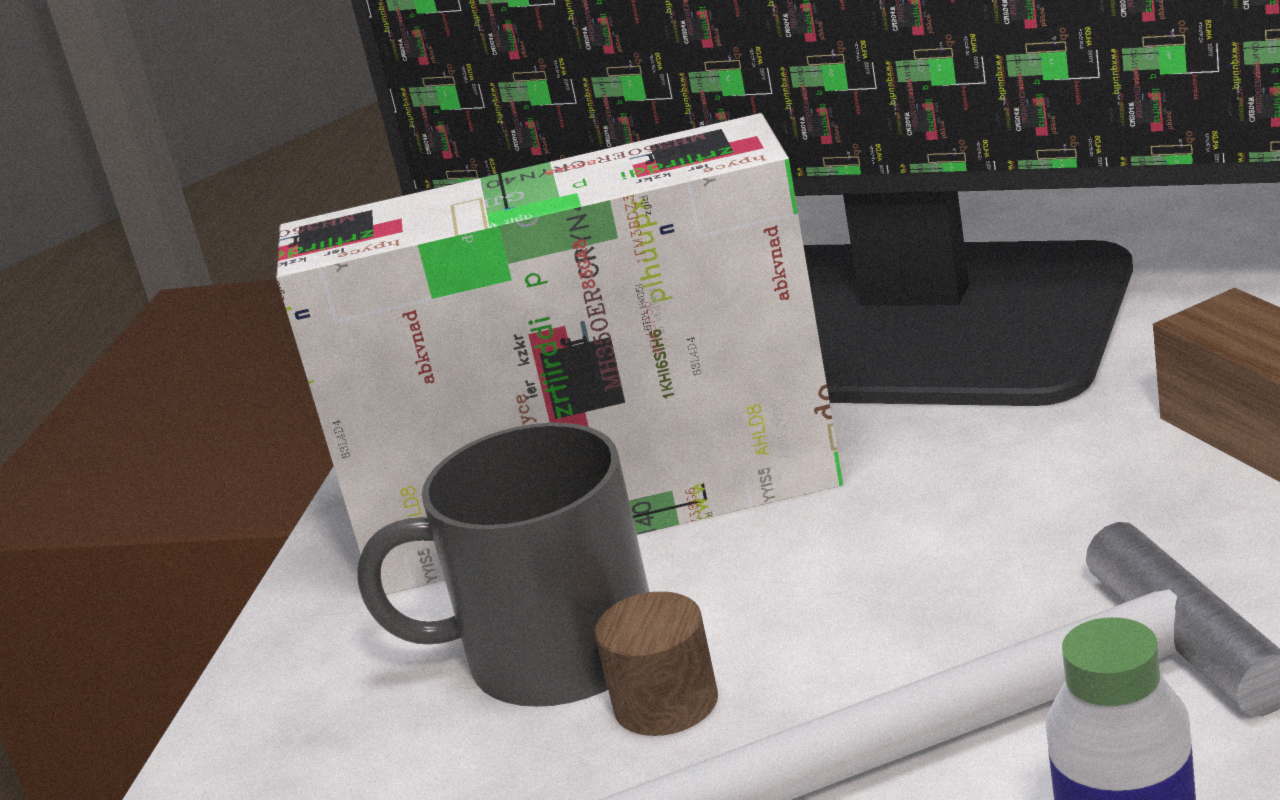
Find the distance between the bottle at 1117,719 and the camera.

Approx. 63.9 cm.

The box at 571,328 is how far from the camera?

Approx. 89.8 cm.

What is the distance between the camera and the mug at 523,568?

Approx. 81.2 cm.

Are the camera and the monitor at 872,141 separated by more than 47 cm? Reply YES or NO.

YES.

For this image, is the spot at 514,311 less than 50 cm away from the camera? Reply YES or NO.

NO.

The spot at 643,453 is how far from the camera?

Approx. 93.1 cm.

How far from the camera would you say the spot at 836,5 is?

Approx. 100.1 cm.

